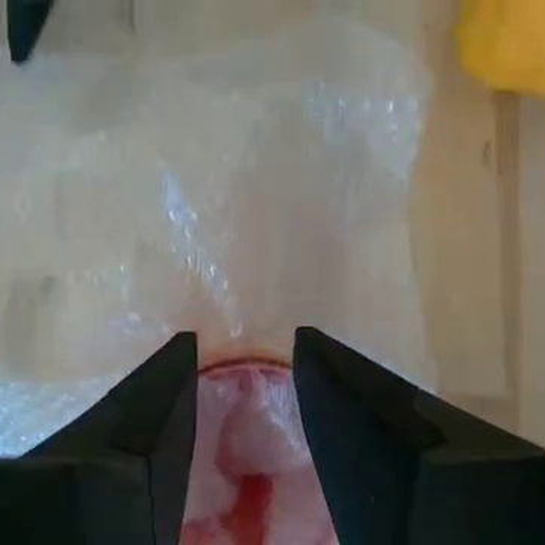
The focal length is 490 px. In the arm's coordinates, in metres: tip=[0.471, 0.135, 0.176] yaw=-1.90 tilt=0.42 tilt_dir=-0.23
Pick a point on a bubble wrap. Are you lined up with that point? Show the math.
Bubble wrap: pixel (118, 194)
Going straight down, the gripper lands at: (236, 324)
Gap right in the image ≈ -0.070 m
Gap up in the image ≈ 0.077 m
Image right, in the arm's axes = (cos(yaw), sin(yaw)) = (cos(-1.90), sin(-1.90)) = (-0.323, -0.946)
Image up, in the arm's axes = (-sin(yaw), cos(yaw)) = (0.946, -0.323)
Move = gap right · image right + gap up · image up = -0.070 · (-0.323, -0.946) + 0.077 · (0.946, -0.323) = (0.095, 0.041) m
Goal = tip + move = (0.471, 0.135) + (0.095, 0.041) = (0.566, 0.176) m
Length of the move = √(0.095² + 0.041²) = 0.103 m
Lined up (within 0.02 m)? 0.103 ≥ 0.02, so no
